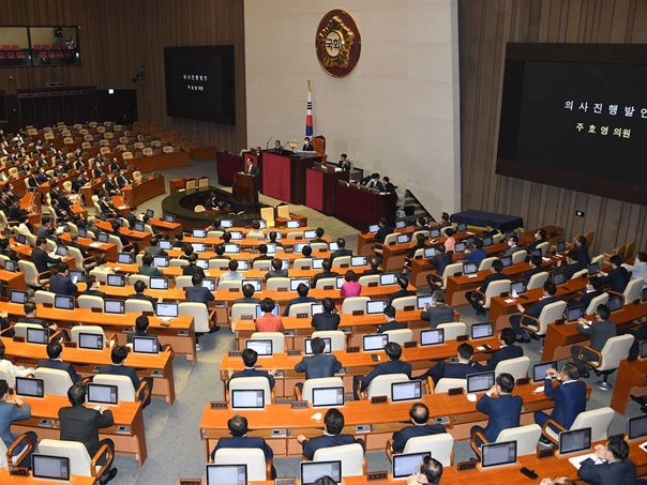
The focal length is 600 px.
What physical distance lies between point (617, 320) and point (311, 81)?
14754 mm

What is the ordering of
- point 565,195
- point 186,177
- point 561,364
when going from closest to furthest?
point 561,364 → point 565,195 → point 186,177

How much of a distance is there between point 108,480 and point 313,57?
690 inches

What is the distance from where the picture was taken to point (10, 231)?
14715 millimetres

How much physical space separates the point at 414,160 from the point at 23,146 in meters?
17.0

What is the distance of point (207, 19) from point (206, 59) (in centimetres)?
176

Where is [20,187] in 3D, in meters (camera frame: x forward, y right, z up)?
(20.47, -10.38, 1.87)

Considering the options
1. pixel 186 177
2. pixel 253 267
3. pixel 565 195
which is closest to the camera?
pixel 253 267

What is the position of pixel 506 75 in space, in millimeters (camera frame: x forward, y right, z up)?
(15566, 4673, 4279)

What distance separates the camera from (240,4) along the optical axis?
24.8 meters

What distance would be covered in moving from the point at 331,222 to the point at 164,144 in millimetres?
12891

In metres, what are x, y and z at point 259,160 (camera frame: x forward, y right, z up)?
(21.19, -2.24, 2.90)

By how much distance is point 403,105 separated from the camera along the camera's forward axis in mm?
18609

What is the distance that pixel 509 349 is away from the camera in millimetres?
8240

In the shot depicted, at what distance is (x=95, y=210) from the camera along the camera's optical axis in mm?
19257

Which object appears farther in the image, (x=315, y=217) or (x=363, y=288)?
(x=315, y=217)

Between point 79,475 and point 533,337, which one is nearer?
point 79,475

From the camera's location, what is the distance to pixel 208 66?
87.6 feet

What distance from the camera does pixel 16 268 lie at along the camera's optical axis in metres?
11.8

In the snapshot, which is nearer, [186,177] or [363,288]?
[363,288]

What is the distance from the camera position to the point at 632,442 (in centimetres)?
667

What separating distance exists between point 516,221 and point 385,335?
8650mm

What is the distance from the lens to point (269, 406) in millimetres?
7217
